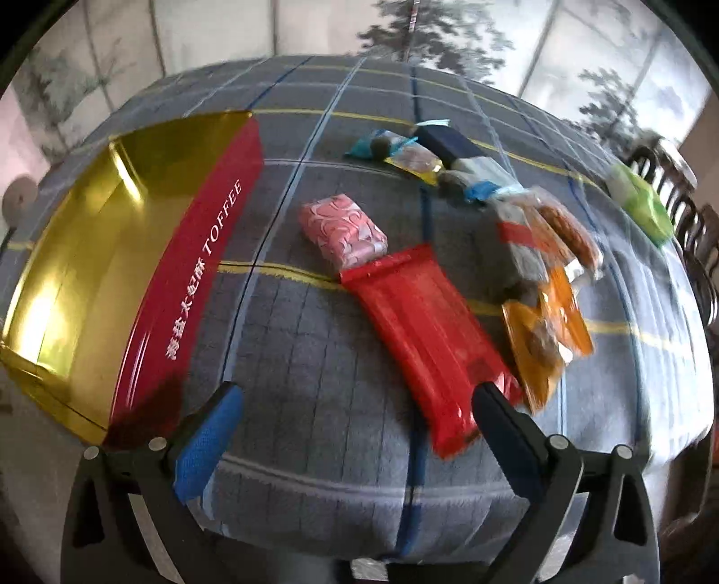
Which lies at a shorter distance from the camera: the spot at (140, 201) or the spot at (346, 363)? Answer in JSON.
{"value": "spot at (346, 363)"}
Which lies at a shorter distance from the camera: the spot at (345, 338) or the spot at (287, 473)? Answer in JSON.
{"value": "spot at (287, 473)"}
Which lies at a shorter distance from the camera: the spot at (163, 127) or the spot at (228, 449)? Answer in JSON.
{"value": "spot at (228, 449)"}
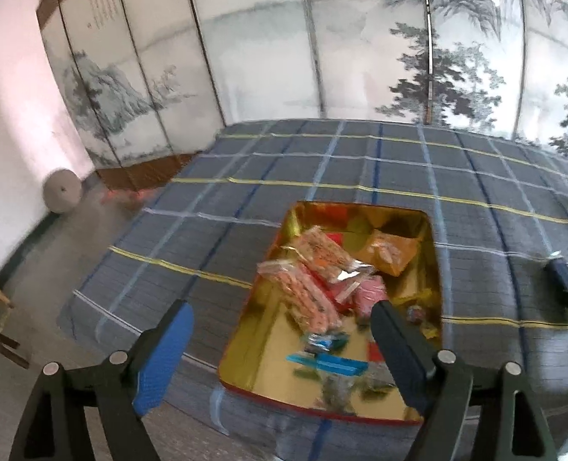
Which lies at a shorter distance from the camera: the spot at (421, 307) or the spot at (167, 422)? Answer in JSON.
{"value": "spot at (421, 307)"}
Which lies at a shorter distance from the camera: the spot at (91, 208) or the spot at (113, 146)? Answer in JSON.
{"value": "spot at (113, 146)"}
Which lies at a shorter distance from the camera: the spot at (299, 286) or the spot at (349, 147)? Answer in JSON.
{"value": "spot at (299, 286)"}
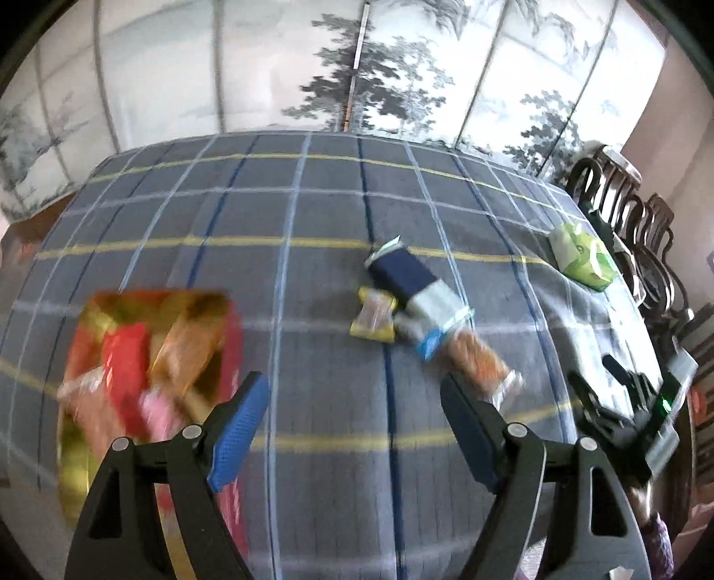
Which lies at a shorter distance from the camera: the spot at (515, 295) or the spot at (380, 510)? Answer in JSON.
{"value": "spot at (380, 510)"}
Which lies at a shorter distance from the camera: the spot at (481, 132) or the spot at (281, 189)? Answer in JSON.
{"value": "spot at (281, 189)"}
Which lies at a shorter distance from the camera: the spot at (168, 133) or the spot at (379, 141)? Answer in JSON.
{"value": "spot at (379, 141)"}
